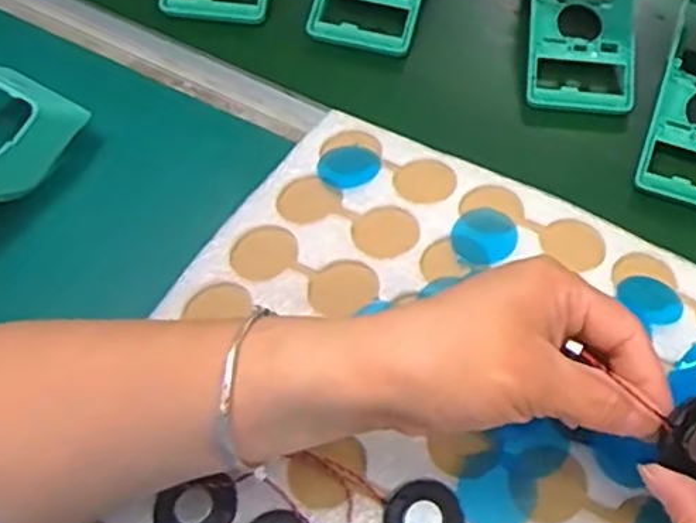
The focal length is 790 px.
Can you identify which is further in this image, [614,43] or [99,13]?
[99,13]

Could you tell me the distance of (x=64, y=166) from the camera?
21.92 inches

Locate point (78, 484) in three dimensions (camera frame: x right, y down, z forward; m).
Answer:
(-0.095, 0.081, 0.315)

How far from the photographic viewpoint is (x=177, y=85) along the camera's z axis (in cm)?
60.3

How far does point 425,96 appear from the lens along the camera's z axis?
0.587 metres

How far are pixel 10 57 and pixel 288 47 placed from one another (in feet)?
0.663

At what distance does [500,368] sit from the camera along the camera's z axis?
0.875ft

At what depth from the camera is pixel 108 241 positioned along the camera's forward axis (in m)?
0.590

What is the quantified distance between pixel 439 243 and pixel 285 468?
0.135 m

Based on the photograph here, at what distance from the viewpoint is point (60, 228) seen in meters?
0.564

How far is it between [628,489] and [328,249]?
0.188 m

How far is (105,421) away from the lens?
0.959ft

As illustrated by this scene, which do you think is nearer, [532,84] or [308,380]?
[308,380]

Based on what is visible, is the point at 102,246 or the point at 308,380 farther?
the point at 102,246

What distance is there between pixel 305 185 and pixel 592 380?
0.718 feet

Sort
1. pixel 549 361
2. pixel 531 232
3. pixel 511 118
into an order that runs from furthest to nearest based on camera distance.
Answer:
pixel 511 118 → pixel 531 232 → pixel 549 361

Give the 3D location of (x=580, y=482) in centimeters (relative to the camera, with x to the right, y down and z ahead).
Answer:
(10.3, 9.7, 33.8)

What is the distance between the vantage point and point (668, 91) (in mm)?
541

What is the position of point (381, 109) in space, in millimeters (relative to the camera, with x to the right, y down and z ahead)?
(28, -114, 588)

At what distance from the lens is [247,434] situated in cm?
30.1

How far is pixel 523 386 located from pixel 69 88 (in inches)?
18.15

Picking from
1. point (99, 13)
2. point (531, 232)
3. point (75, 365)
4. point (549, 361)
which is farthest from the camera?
point (99, 13)

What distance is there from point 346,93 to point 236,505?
33.8 cm
